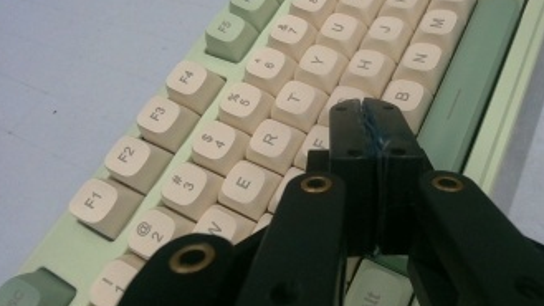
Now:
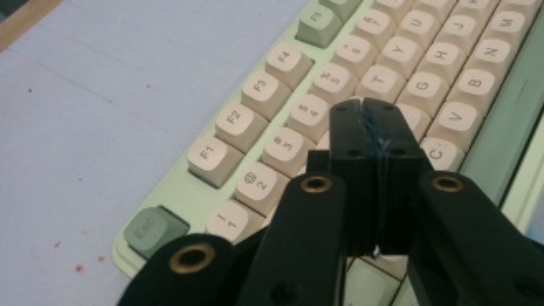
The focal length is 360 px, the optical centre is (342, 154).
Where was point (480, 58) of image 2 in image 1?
[408, 66]
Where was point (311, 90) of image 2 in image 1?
[219, 115]
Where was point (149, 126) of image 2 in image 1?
[55, 160]
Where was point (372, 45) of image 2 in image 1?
[288, 57]
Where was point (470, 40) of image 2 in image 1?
[398, 45]
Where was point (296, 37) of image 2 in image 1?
[207, 51]
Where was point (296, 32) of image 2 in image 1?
[205, 46]
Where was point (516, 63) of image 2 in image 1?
[449, 69]
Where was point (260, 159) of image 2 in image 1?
[161, 202]
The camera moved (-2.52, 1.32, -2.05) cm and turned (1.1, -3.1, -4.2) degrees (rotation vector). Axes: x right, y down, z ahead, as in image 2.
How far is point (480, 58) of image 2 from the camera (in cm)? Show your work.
Match in image 1: (408, 66)
Lens distortion: small
Corrected for the turn = (408, 66) rotated by (-1.1, 3.1, 4.2) degrees = (434, 78)
Disparity in x = 434 − 480 = -46 px
Pixels from centre = 434 − 342 = 92 px
Depth = (focal length × move right − pixels from centre × move ahead) / disparity = (360 × (-2.52) − 92 × (-2.05)) / (-46) = (-907.2 − (-188.6)) / (-46) = -718.6 / (-46) = 15.6 cm
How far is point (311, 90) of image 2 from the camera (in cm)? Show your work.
Match in image 1: (219, 115)
Lens distortion: small
Corrected for the turn = (219, 115) rotated by (-1.1, 3.1, 4.2) degrees = (243, 115)
Disparity in x = 243 − 311 = -68 px
Pixels from centre = 243 − 342 = -99 px
Depth = (focal length × move right − pixels from centre × move ahead) / disparity = (360 × (-2.52) − (-99) × (-2.05)) / (-68) = (-907.2 − 202.95) / (-68) = -1110.15 / (-68) = 16.3 cm
